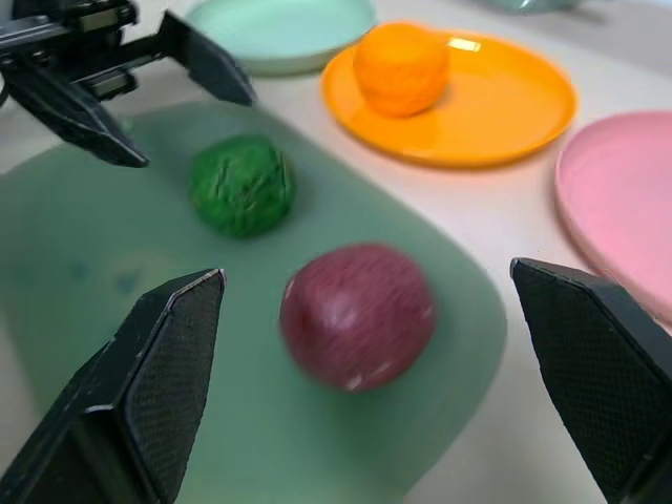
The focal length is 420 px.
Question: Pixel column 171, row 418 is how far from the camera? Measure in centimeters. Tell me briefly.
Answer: Close to 6.9 cm.

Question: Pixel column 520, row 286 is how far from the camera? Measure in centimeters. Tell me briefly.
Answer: Somewhere near 9.6 cm.

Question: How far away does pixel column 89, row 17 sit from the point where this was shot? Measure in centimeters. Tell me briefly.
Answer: Its depth is about 19.3 cm.

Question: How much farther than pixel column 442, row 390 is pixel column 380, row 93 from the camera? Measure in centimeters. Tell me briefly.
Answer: Pixel column 380, row 93 is farther by 12.7 cm.

